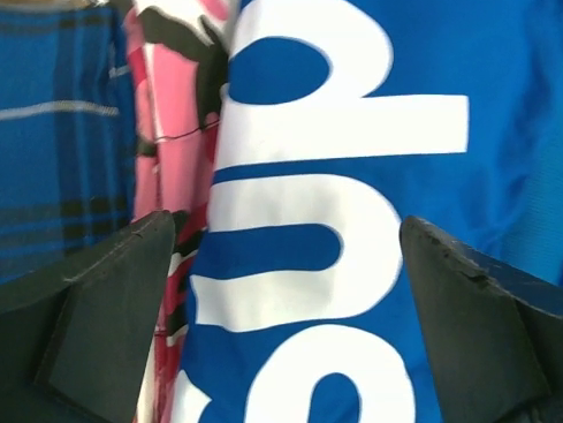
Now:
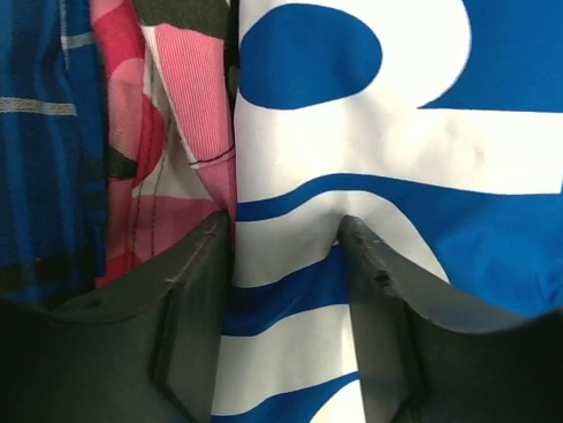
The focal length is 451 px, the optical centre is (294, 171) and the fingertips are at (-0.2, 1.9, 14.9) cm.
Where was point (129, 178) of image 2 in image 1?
[150, 156]
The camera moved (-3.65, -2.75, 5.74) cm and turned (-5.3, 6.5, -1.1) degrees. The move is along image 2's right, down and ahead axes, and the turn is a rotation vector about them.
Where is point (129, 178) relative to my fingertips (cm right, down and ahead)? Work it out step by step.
Match in image 1: (150, 156)
Lens distortion: small
Without the rotation = (150, 156) rotated by (5.3, -6.5, 1.1) degrees = (91, 109)
Parallax in y = 109 - 178 = -69 px
Pixels from centre = 109 - 171 = -62 px
Depth = (focal length * move down - pixels from centre * move ahead) / parallax = (451 * (-2.75) - (-62) * 5.74) / (-69) = (-1240.25 - (-355.88)) / (-69) = -884.37 / (-69) = 12.8 cm
Right of the camera = (x - centre x) * depth / focal length = (129 - 294) * 12.8 / 451 = -4.7 cm
Down from the camera = (y - centre y) * depth / focal length = (178 - 171) * 12.8 / 451 = 0.2 cm
Offset = (right, down, depth) - fingertips = (-4.7, 0.2, 12.8) - (-0.2, 1.9, 14.9) = (-4.5, -1.7, -2.1) cm
Would the fingertips close on that exact spot? no
